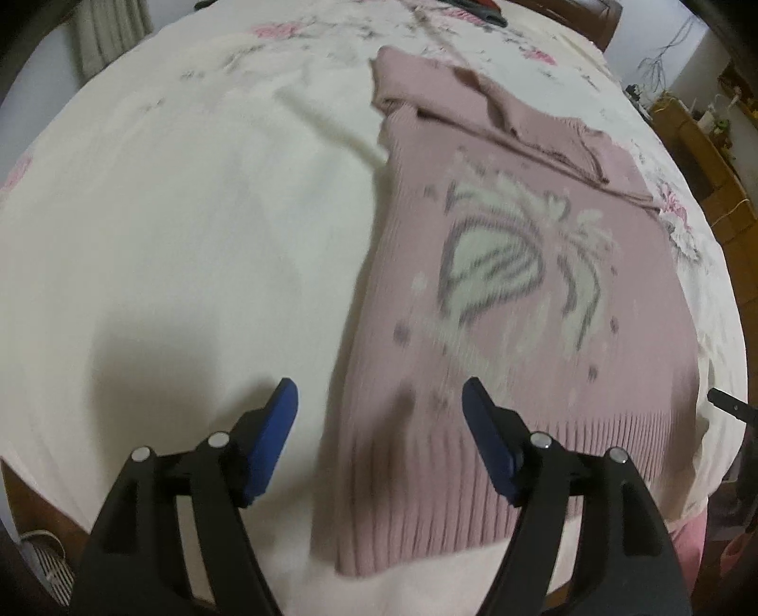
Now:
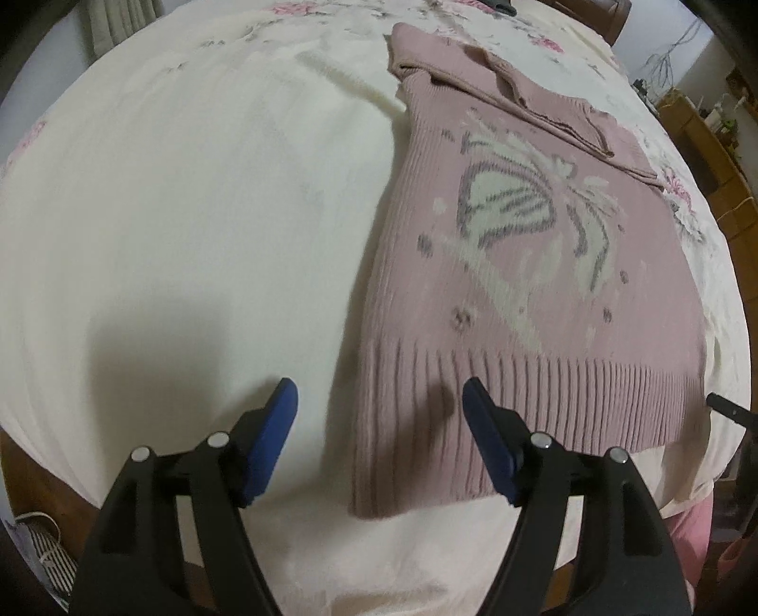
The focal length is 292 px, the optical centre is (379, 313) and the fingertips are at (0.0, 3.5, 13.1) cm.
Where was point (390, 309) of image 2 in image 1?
[366, 406]
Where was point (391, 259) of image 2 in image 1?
[366, 356]
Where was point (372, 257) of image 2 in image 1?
[349, 348]
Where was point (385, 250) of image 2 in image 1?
[361, 347]
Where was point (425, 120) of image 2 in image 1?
[408, 173]
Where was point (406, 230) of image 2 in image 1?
[383, 319]
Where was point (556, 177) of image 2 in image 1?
[547, 223]
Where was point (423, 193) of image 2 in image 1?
[402, 270]
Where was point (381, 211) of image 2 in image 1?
[358, 291]
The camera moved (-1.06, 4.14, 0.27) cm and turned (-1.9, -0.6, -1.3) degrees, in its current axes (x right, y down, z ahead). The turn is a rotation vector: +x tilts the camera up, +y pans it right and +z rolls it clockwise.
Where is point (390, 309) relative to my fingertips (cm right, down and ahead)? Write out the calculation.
Same point in image 1: (366, 406)
Lens distortion: small
With the camera's turn undone = (366, 406) rotated by (1.9, 0.6, 1.3) degrees = (367, 395)
Disparity in y = 395 - 309 = 86 px
Pixels from centre = 395 - 313 = 82 px
Depth = (focal length * move down - pixels from centre * move ahead) / disparity = (292 * 4.14 - 82 * 0.27) / 86 = (1208.88 - 22.14) / 86 = 1186.74 / 86 = 13.8 cm
Right of the camera = (x - centre x) * depth / focal length = (390 - 379) * 13.8 / 292 = 0.5 cm
Down from the camera = (y - centre y) * depth / focal length = (309 - 313) * 13.8 / 292 = -0.2 cm
From the fingertips = (right, down, depth) - fingertips = (0.5, -0.2, 13.8) - (0.0, 3.5, 13.1) = (0.5, -3.7, 0.7) cm
Between the fingers? no
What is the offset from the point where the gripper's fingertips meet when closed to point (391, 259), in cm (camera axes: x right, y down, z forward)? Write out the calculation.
Same point in image 1: (366, 356)
Lens distortion: small
With the camera's turn undone = (366, 356) rotated by (1.9, 0.6, 1.3) degrees = (368, 346)
Disparity in y = 346 - 259 = 87 px
Pixels from centre = 346 - 313 = 33 px
Depth = (focal length * move down - pixels from centre * move ahead) / disparity = (292 * 4.14 - 33 * 0.27) / 87 = (1208.88 - 8.91) / 87 = 1199.97 / 87 = 13.8 cm
Right of the camera = (x - centre x) * depth / focal length = (391 - 379) * 13.8 / 292 = 0.6 cm
Down from the camera = (y - centre y) * depth / focal length = (259 - 313) * 13.8 / 292 = -2.6 cm
From the fingertips = (right, down, depth) - fingertips = (0.6, -2.6, 13.8) - (0.0, 3.5, 13.1) = (0.6, -6.1, 0.7) cm
Between the fingers? no
